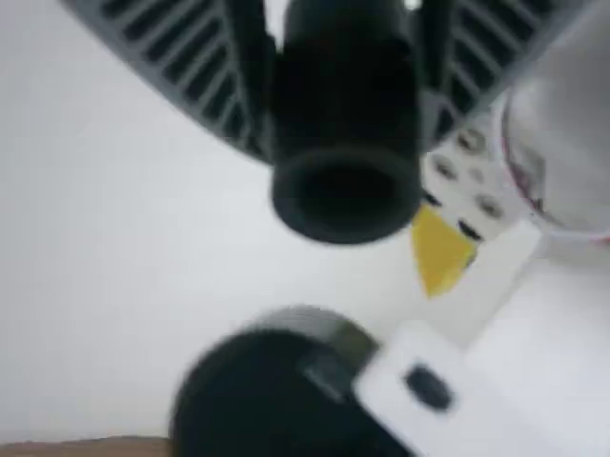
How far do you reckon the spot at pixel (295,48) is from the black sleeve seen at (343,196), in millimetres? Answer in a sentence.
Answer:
A straight line from the spot at pixel (295,48) to the black sleeve seen at (343,196) would be 31 mm long.
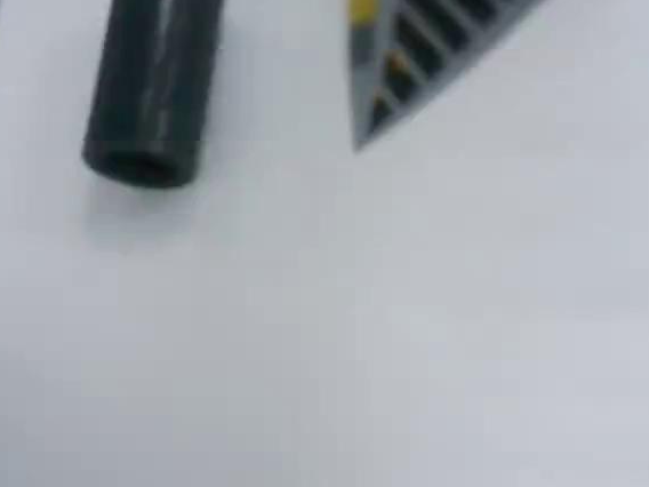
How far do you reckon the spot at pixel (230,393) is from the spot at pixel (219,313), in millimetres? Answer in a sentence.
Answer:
A straight line from the spot at pixel (230,393) to the spot at pixel (219,313) would be 27 mm long.
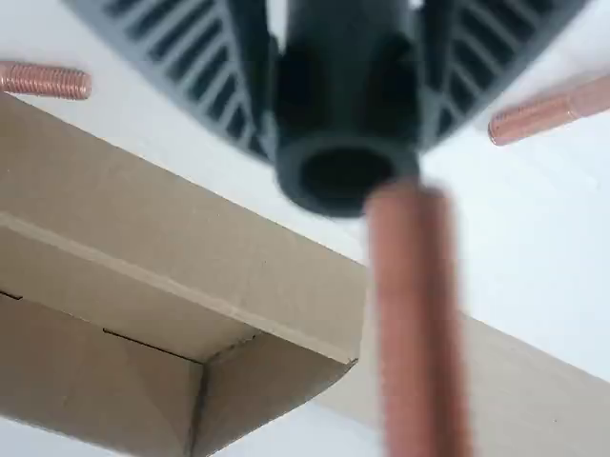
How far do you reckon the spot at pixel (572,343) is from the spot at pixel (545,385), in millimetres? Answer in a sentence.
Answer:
A straight line from the spot at pixel (572,343) to the spot at pixel (545,385) would be 46 mm long.
